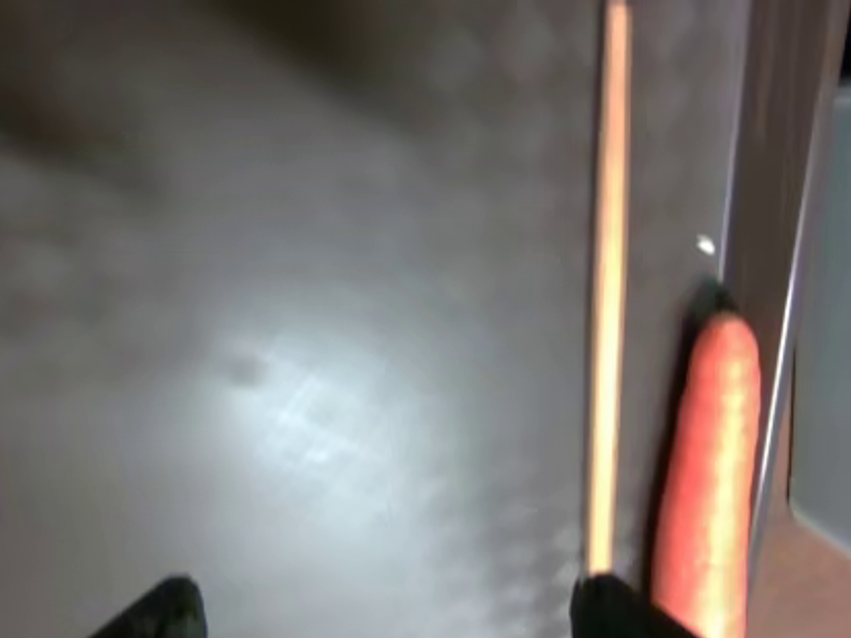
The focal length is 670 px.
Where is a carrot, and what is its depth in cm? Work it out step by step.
Location: (699, 564)
Edge pixels: (666, 483), (748, 488)
Size in the image = √((748 − 666)² + (488 − 483)²) = 82 px
Real size ≈ 2.3 cm
Distance = focal length × real size / size in the image = 670 × 2.3 / 82 = 18.8 cm
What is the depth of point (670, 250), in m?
0.176
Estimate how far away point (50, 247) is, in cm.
14.1
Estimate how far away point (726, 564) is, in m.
0.206
